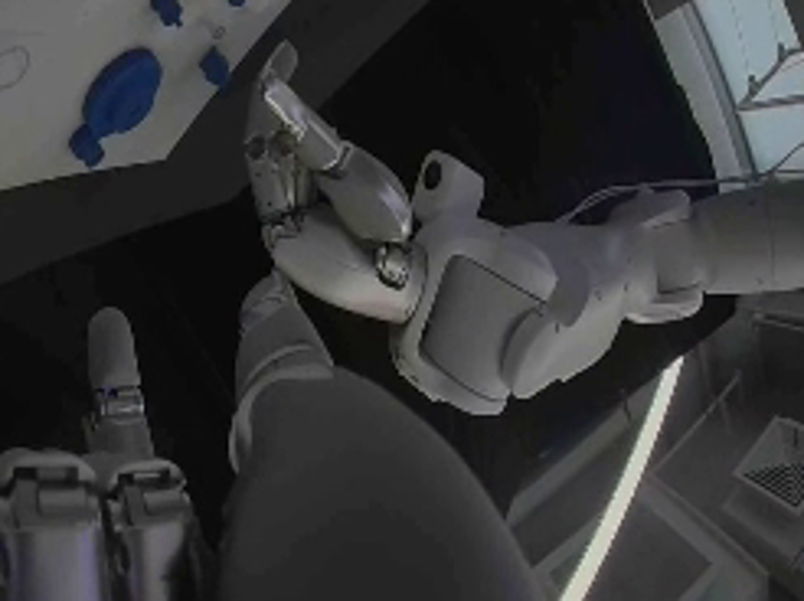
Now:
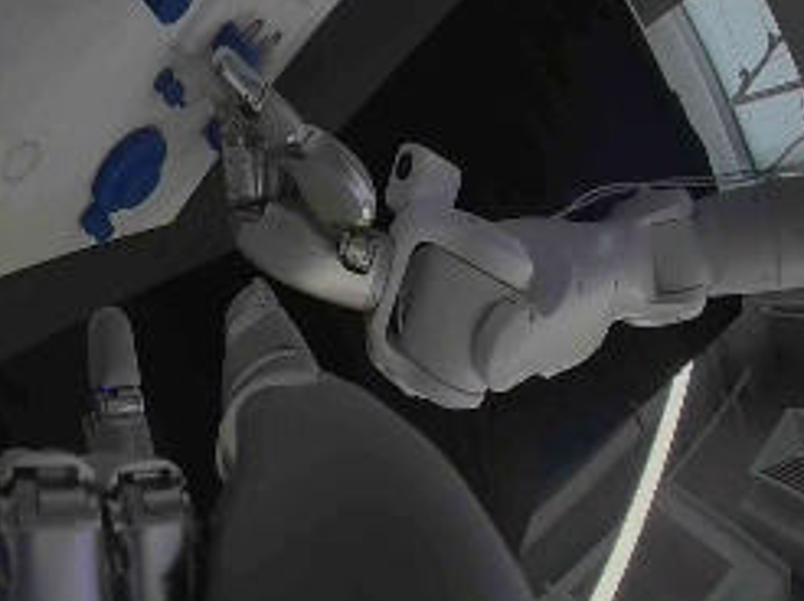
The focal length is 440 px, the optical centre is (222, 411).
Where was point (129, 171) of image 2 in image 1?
[120, 93]
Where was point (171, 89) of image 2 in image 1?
[168, 8]
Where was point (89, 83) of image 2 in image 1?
out of view
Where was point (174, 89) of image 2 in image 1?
[171, 9]
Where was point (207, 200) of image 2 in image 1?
[203, 139]
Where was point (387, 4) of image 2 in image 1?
out of view
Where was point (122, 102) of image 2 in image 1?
[117, 16]
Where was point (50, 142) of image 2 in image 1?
[41, 50]
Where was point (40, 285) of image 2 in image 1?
[27, 210]
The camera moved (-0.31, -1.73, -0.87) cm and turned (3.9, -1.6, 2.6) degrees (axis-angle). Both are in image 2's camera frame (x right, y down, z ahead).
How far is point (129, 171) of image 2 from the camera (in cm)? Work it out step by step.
In image 1: (120, 93)
Lens distortion: too large to triangulate
Estimated depth ~ 27.9 cm
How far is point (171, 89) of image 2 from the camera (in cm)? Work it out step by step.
In image 1: (168, 8)
Lens distortion: too large to triangulate
Estimated depth ~ 24.0 cm
